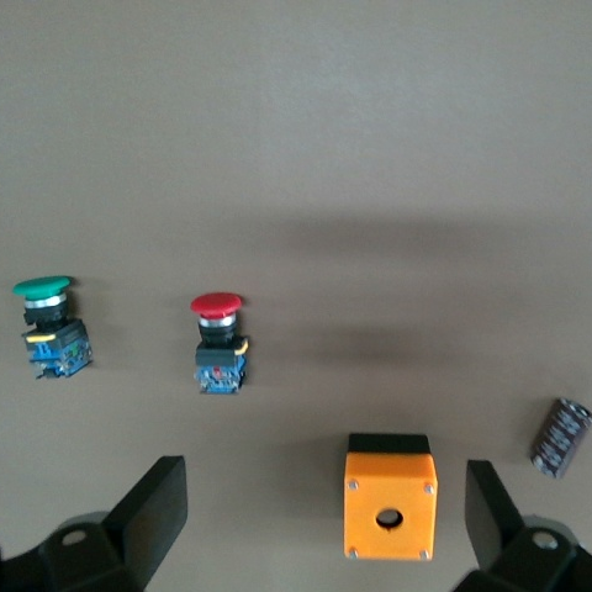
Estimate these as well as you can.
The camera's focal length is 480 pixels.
Q1. which way does the green-capped button seen at x=40, y=289 need to move to get to the red button seen at x=217, y=305? left or right?
A1. right

Q2. Is 0.1 meters forward too far, in the sense that the gripper's fingertips would go past the red button seen at x=217, y=305? (yes/no)
A2. no

Q3. With a forward move of 0.4 meters, do the fingertips end up beyond where they'd be level with the green-capped button seen at x=40, y=289? (yes/no)
A3. yes

